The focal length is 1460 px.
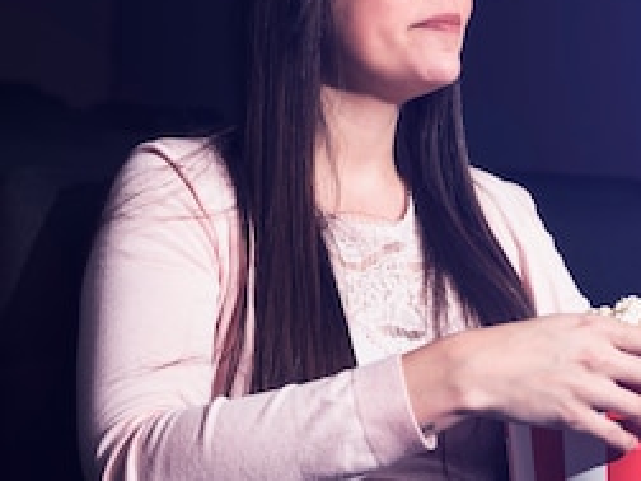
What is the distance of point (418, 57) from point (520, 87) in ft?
11.1

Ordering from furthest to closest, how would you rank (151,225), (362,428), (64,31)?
(64,31), (151,225), (362,428)

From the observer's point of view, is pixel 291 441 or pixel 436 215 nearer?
pixel 291 441

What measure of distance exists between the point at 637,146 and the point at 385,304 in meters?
3.44

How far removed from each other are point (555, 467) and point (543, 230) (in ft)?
1.90

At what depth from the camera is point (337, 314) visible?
4.58 ft

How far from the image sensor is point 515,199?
173 centimetres

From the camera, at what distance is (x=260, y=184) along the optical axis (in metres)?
1.47

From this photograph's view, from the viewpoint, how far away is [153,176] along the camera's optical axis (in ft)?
4.68

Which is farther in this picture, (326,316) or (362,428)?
(326,316)

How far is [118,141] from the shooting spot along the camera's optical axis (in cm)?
317

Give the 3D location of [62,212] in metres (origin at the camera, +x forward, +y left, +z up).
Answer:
(1.48, 0.26, 0.03)

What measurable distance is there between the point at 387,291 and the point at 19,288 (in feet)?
1.21

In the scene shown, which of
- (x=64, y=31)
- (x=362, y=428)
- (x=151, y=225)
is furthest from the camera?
(x=64, y=31)

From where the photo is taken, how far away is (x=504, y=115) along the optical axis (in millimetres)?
4853

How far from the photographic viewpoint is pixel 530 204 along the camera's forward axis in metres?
1.76

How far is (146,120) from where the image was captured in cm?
416

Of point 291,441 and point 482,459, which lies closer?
point 291,441

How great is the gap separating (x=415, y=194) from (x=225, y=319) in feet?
1.08

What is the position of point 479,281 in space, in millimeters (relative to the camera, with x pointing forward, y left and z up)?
(1510, -164, -42)

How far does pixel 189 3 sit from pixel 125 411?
16.4ft

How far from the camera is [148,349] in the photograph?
1.29 meters

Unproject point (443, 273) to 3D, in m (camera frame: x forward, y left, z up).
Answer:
(1.52, -0.13, -0.03)
